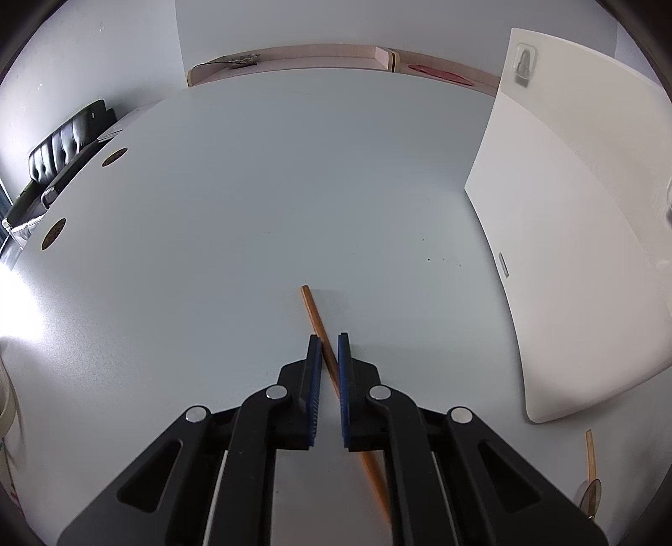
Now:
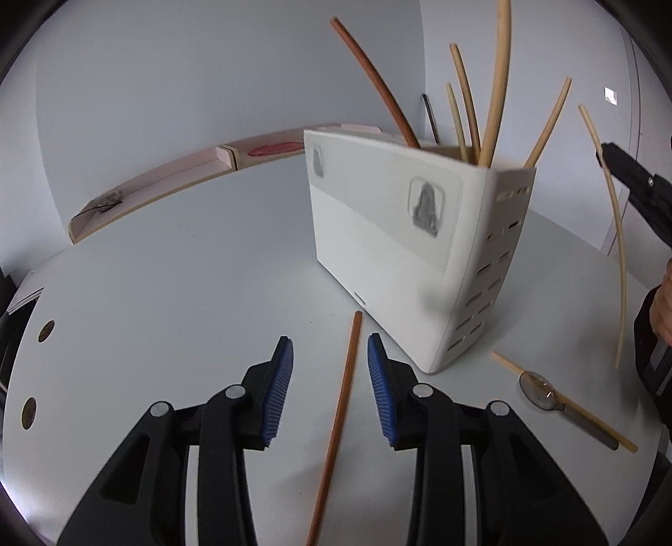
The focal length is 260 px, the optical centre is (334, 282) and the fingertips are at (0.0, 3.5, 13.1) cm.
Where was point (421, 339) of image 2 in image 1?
[551, 371]
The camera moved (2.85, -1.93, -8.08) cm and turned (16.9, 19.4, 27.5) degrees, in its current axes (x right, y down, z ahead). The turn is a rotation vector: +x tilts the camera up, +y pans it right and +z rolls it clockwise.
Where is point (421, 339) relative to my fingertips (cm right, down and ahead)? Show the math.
Same point in image 1: (551, 371)
Lens distortion: too large to triangulate
Depth ≈ 19.0 cm
Right of the camera ≈ 6.7 cm
Down from the camera ≈ 4.4 cm
From the fingertips = (right, down, depth) - fingertips = (6.7, 4.4, 19.0) - (0.0, 3.5, 13.1) = (6.7, 0.9, 5.9) cm
Between the fingers? no
